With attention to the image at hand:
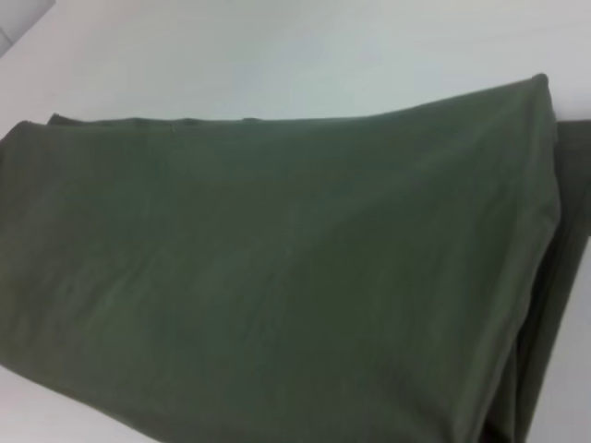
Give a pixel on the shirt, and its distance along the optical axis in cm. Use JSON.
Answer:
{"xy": [277, 278], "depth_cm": 29.8}

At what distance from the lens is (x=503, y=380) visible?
21.8 cm

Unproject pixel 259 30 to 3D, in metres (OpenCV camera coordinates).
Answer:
(-0.040, -0.183, 0.535)

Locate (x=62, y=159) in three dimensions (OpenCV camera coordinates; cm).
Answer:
(-21.9, -5.9, 51.8)

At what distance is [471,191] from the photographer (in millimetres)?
273

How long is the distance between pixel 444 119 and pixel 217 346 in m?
0.18

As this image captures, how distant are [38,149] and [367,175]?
37.7 centimetres

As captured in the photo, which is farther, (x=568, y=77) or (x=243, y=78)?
(x=243, y=78)

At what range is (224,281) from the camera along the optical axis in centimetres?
31.5

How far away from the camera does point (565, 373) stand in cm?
21.2

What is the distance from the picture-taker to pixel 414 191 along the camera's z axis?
290 millimetres

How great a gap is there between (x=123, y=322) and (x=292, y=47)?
27.7 cm

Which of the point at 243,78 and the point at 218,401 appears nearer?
the point at 218,401

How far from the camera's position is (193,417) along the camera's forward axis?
0.27 metres

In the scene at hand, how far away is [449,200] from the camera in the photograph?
0.28 metres

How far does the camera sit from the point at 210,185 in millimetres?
388

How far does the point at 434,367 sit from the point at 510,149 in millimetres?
118

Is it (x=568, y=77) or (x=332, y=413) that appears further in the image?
(x=568, y=77)
